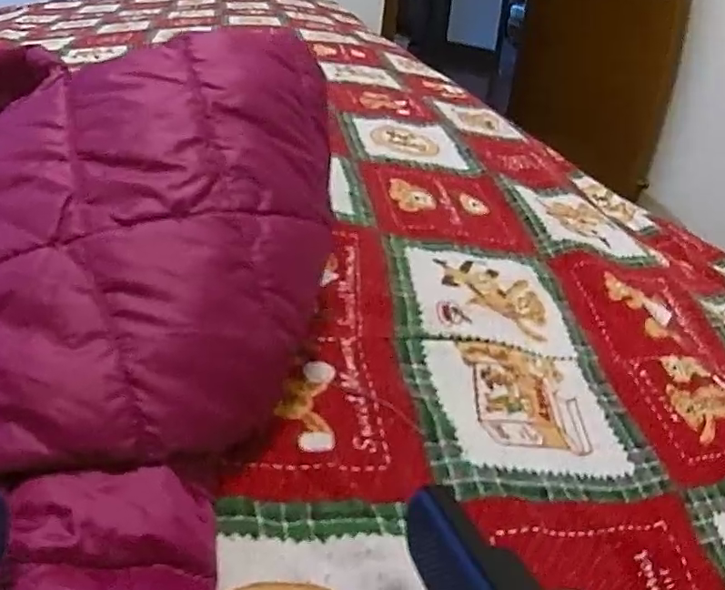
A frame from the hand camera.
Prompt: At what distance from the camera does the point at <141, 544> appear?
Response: 111 millimetres.

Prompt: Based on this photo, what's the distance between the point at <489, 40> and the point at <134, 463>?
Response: 4540 millimetres.

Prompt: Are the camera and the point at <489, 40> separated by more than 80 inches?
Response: Yes.

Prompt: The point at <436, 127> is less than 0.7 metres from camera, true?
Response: Yes.

